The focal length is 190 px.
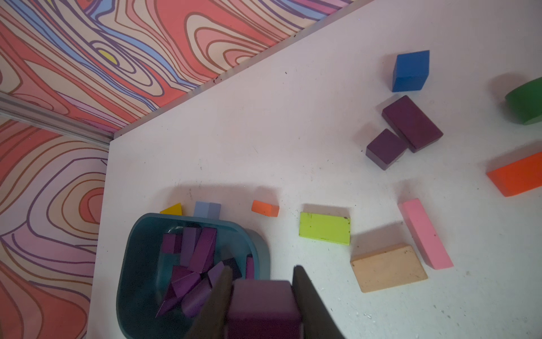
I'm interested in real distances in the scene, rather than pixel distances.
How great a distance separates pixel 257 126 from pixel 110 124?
48.4cm

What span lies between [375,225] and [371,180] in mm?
52

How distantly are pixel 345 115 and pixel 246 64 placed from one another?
0.24 meters

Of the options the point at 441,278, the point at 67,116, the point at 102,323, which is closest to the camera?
the point at 441,278

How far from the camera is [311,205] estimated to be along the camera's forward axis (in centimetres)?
26.6

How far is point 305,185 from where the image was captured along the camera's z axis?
0.28 m

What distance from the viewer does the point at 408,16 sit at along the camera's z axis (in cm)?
26.4

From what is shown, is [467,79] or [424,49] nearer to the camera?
[467,79]

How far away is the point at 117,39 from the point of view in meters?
0.34

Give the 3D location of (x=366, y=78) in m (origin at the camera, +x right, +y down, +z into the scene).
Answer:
(0.151, -0.121, 0.271)

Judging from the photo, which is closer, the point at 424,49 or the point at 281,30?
the point at 424,49

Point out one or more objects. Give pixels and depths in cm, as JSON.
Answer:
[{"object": "teal storage bin", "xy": [129, 249], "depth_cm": 31.7}, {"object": "plain wooden block", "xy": [388, 267], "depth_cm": 19.1}, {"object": "blue cube", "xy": [411, 70], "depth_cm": 22.1}, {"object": "lime block", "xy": [325, 228], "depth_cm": 23.7}, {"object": "purple brick", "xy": [264, 302], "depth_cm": 7.3}, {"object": "pink slab", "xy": [425, 234], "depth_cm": 18.5}]

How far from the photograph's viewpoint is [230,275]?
0.283 feet

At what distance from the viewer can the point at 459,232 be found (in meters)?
0.20

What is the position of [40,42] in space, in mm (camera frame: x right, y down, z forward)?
(-388, -208, 332)

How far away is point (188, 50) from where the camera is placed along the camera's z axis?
1.238 ft

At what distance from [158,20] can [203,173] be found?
0.836ft

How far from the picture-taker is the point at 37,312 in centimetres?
40.3
